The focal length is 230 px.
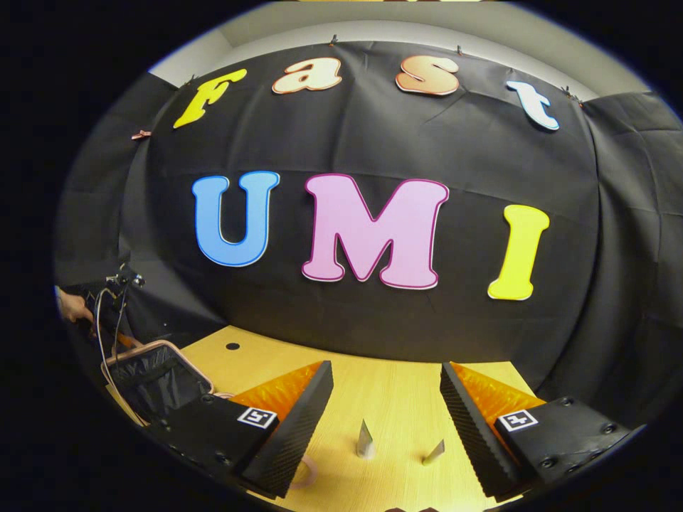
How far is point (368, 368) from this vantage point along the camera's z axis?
24.37 inches

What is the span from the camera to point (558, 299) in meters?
0.441

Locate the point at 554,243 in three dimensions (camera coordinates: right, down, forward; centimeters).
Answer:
(58.8, -4.8, 42.4)

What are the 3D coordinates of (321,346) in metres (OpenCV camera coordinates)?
(-0.080, 0.343, 0.711)

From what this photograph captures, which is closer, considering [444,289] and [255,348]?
[444,289]

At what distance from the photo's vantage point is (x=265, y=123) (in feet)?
1.794

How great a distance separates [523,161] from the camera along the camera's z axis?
0.412m

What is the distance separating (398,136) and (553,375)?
1.095 meters

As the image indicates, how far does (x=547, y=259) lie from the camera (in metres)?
0.438

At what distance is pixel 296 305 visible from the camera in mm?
650

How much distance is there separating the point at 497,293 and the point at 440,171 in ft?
1.295

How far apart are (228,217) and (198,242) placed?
7.05 inches

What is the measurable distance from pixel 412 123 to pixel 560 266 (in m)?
0.631

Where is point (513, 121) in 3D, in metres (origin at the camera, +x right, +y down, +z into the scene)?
(0.457, -0.456, 0.394)

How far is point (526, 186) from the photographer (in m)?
0.423

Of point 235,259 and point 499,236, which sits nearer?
point 499,236

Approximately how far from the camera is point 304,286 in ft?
2.022

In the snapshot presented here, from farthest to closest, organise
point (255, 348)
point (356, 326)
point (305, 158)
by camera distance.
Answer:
point (255, 348)
point (356, 326)
point (305, 158)

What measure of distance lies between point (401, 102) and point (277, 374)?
3.076 feet

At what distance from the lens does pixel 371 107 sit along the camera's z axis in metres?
0.477

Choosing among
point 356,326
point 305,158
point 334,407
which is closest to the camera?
point 334,407

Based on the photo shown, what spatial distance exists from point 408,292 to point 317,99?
674 millimetres

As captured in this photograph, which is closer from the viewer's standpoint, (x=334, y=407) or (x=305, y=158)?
(x=334, y=407)
